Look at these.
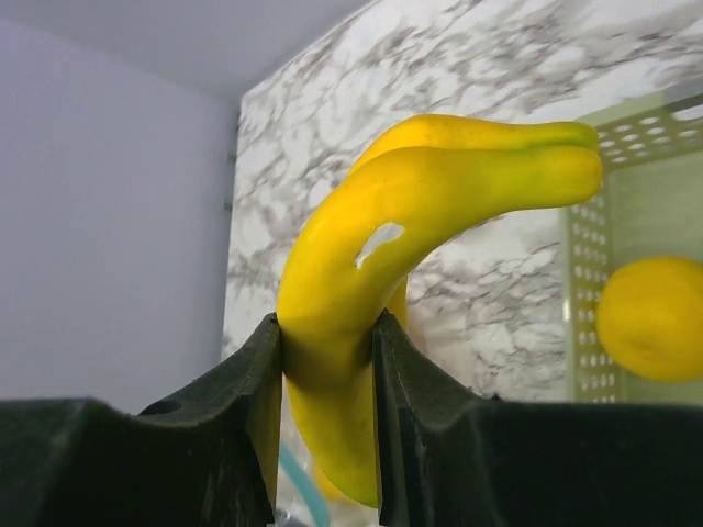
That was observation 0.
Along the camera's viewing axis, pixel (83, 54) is 71.7 cm out.
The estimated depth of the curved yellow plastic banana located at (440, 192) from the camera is 10.4 cm.
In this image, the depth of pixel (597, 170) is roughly 10.8 cm.
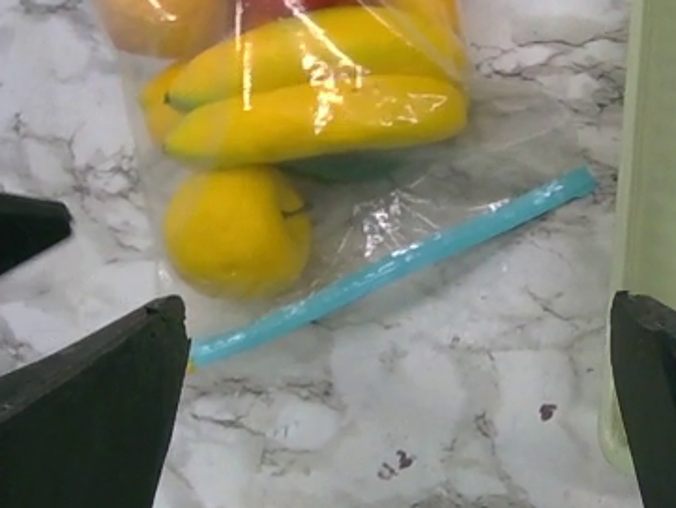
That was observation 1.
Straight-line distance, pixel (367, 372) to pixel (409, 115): 14.4 cm.
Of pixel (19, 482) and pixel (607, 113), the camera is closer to pixel (19, 482).
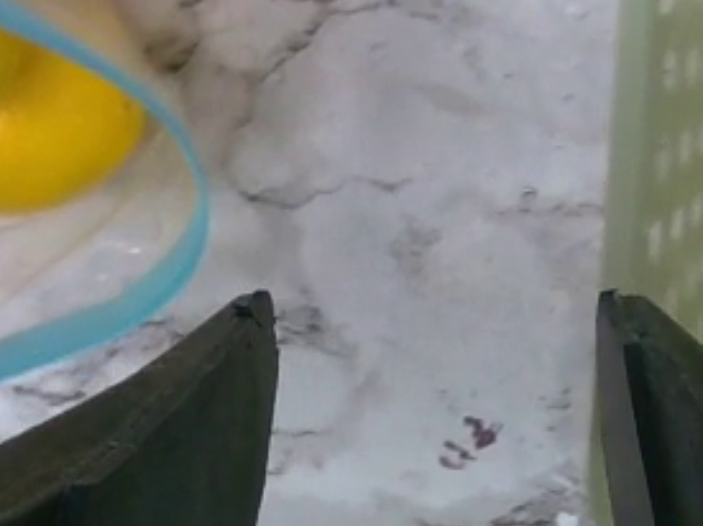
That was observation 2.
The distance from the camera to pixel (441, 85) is 25.7 cm.
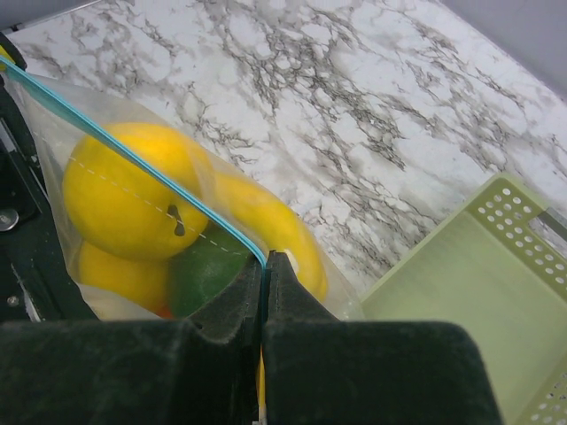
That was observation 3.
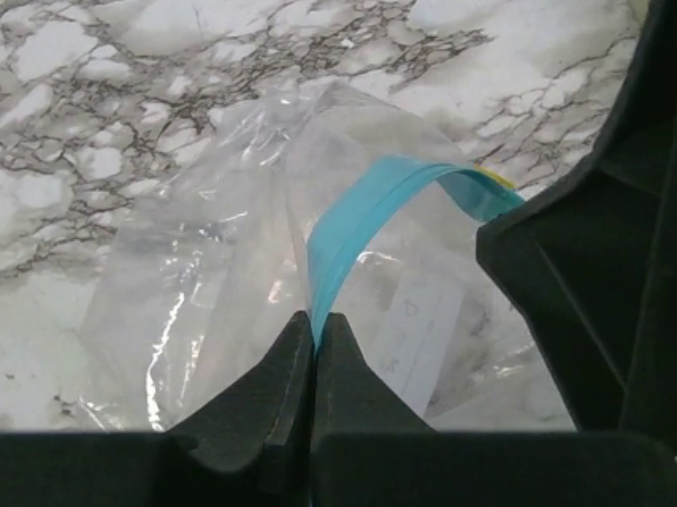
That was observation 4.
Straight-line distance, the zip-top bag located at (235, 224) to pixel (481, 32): 19.6 cm.
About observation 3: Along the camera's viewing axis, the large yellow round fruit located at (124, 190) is 16.5 cm out.
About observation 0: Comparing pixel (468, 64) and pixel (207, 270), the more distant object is pixel (207, 270).
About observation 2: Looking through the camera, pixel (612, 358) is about 13.0 cm away.
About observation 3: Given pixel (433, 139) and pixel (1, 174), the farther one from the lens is pixel (433, 139).
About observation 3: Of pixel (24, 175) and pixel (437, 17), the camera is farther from pixel (437, 17).
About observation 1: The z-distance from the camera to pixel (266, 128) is 35.4 cm.
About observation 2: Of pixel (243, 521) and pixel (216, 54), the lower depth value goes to pixel (243, 521).
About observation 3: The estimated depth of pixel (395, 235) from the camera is 44.4 cm.
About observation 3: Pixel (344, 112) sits 52.2 cm from the camera.
